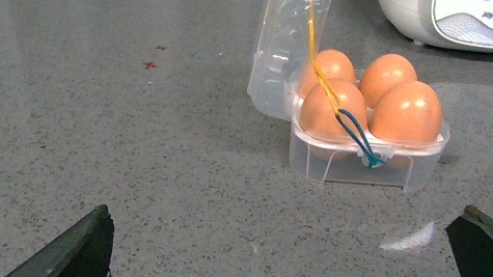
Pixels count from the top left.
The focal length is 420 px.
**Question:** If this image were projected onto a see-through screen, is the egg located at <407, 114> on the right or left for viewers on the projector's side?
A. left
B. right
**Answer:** B. right

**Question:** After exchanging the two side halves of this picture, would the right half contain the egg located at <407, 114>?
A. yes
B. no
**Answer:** B. no

